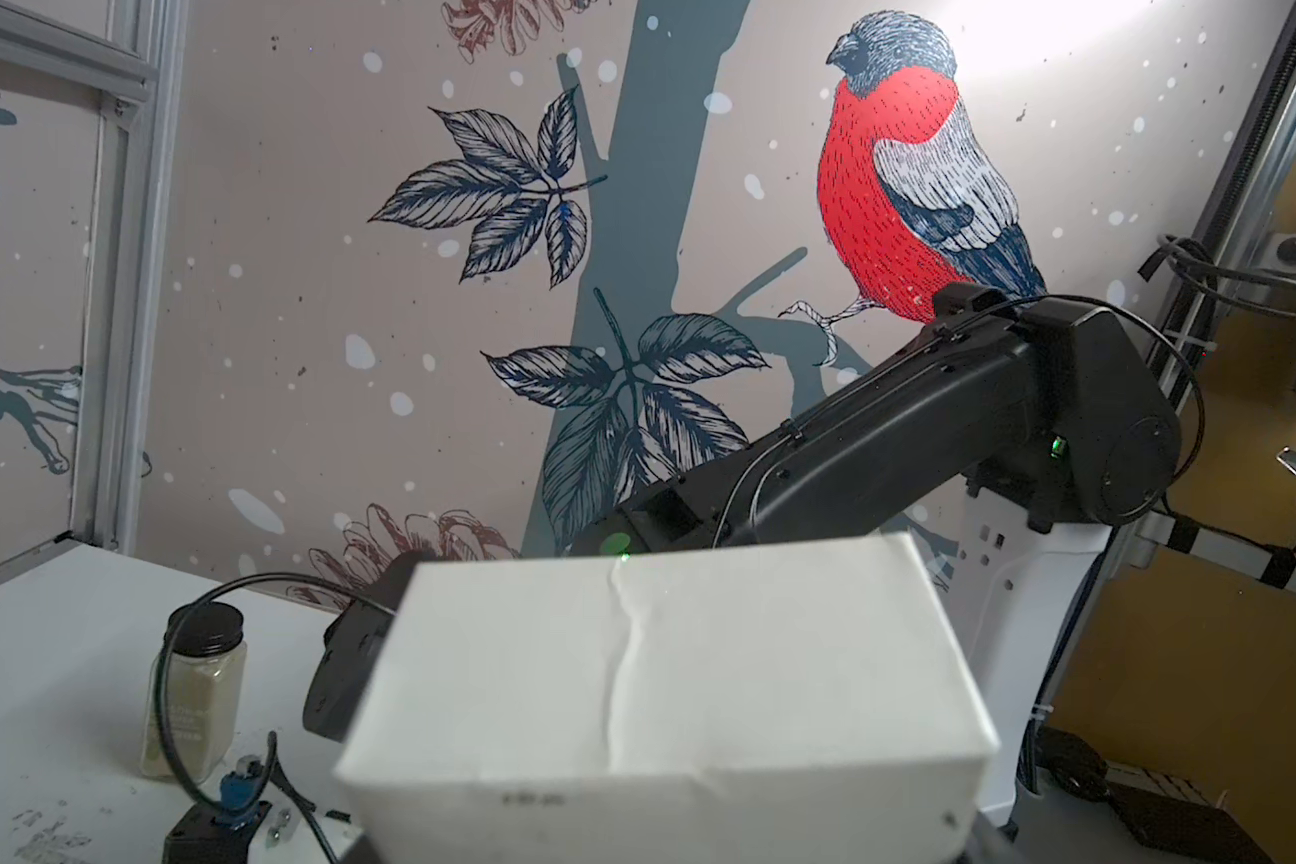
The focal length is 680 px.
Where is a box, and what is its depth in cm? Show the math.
Pixel: (661, 766)
Endpoints: (357, 816), (981, 776)
Span in the image = sqrt((981 - 357)^2 + (816 - 776)^2) = 625 px
Actual span: about 6.4 cm
Depth = focal length * actual span / span in the image = 680 * 6.4 / 625 = 7.0 cm
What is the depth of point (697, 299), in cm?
67.0
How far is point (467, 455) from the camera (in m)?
0.706
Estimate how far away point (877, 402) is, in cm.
31.1
